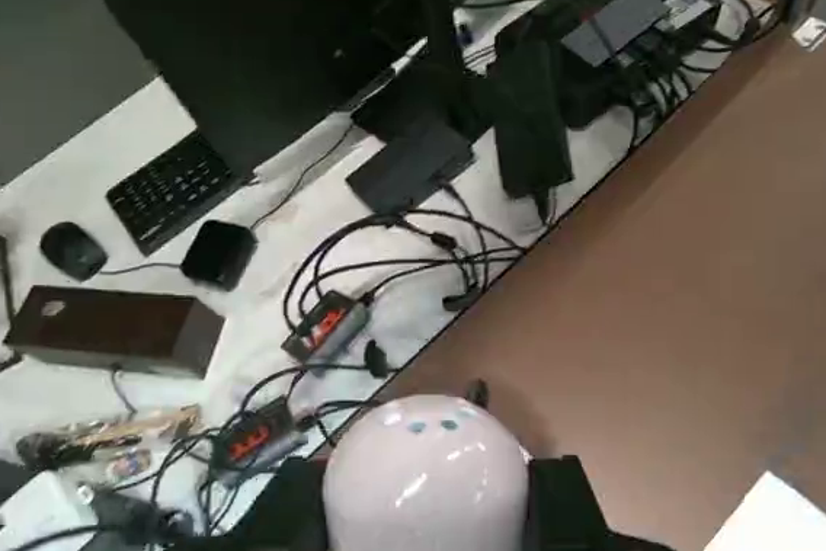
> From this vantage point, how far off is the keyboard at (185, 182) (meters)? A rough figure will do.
0.79 meters
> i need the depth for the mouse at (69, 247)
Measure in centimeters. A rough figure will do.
74 centimeters
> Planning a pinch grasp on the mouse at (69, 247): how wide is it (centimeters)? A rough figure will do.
6 centimeters
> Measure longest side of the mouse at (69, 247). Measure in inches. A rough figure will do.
3 inches
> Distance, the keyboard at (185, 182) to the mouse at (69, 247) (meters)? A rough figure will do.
0.17 meters
